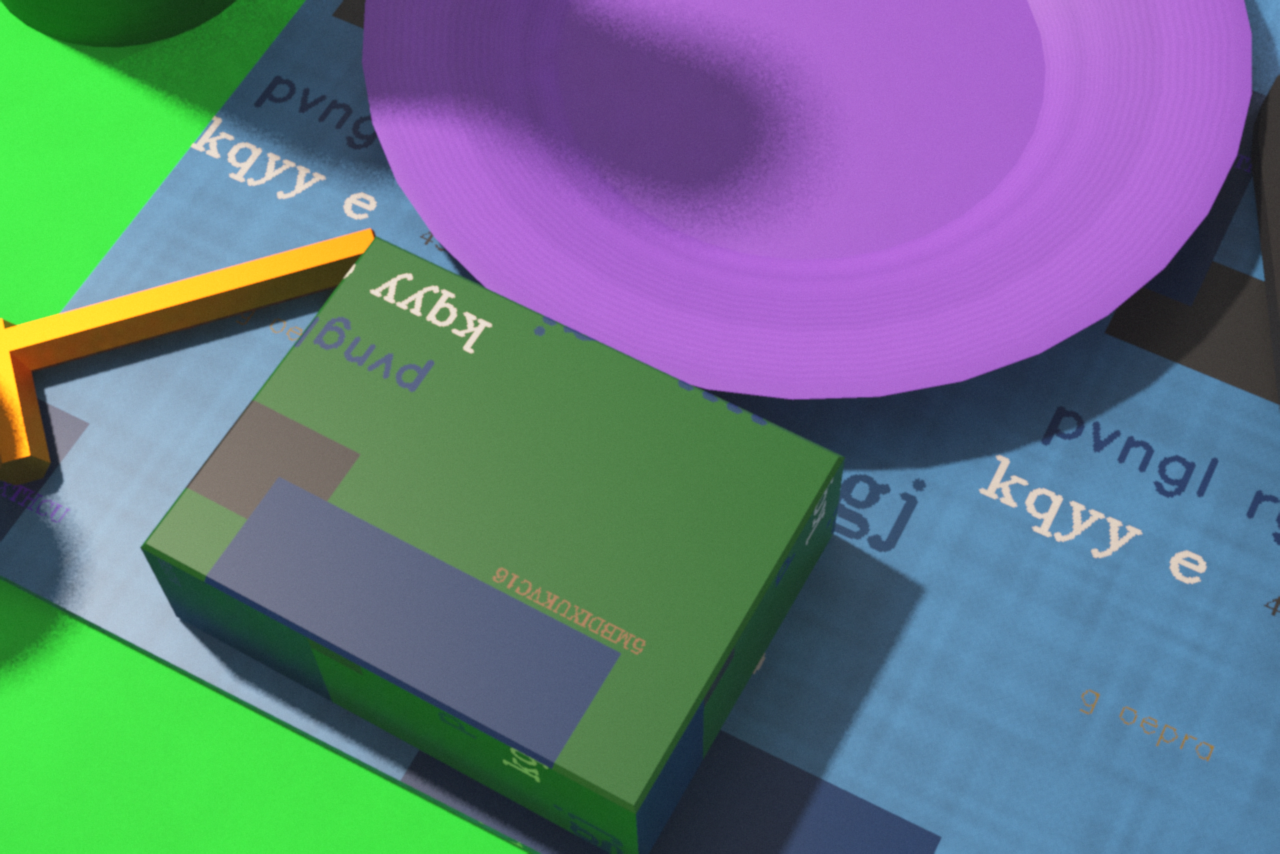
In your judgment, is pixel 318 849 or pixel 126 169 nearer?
pixel 318 849

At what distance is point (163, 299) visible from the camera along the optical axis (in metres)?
0.365

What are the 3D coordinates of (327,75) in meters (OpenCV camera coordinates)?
(-0.061, -0.069, 0.400)

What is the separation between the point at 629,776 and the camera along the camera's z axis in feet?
0.980

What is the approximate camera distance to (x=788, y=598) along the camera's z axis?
33.5 centimetres

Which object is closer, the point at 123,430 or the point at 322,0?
the point at 123,430

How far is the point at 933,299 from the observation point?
0.358 m

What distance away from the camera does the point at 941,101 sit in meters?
0.389

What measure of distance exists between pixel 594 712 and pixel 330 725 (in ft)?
0.174

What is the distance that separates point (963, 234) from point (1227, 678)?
0.092 metres

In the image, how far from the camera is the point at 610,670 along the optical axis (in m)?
0.307

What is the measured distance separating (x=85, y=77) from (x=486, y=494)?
0.468 feet

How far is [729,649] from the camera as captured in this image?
0.309 meters

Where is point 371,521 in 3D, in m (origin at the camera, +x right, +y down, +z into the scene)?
(-0.042, 0.015, 0.320)

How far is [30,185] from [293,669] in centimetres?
12.1

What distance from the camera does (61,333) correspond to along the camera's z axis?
0.362 meters
